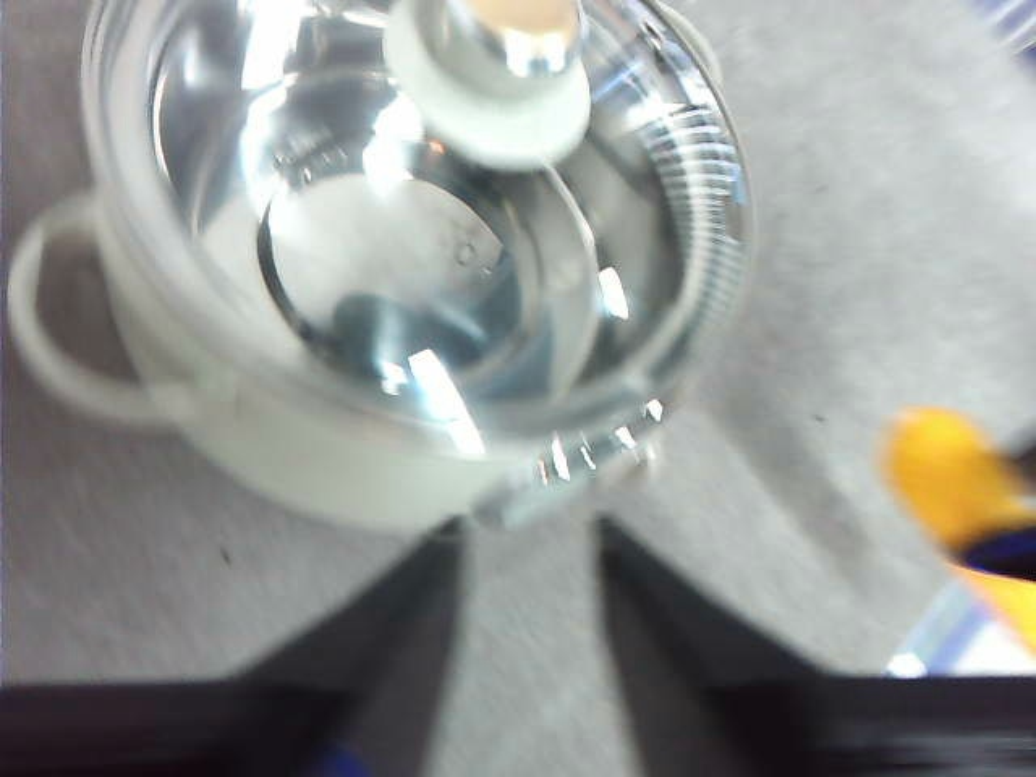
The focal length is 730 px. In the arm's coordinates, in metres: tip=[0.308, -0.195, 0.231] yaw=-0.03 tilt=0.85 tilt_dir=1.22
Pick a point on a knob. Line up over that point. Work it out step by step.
Knob: pixel (486, 72)
Spot straight below the gripper: (364, 654)
Gap right in the picture ≈ -0.002 m
Gap up in the picture ≈ 0.145 m
Picture right, in the arm's axes = (cos(yaw), sin(yaw)) = (cos(-0.03), sin(-0.03)) = (1.000, -0.030)
Picture up, in the arm's axes = (-sin(yaw), cos(yaw)) = (0.030, 1.000)
Move = gap right × picture right + gap up × picture up = -0.002 × (1.000, -0.030) + 0.145 × (0.030, 1.000) = (0.002, 0.145) m
Goal = tip + move = (0.308, -0.195) + (0.002, 0.145) = (0.310, -0.050) m
Distance to move = √(0.002² + 0.145²) = 0.145 m
Already lined up (within 0.02 m)? 0.145 ≥ 0.02, so no
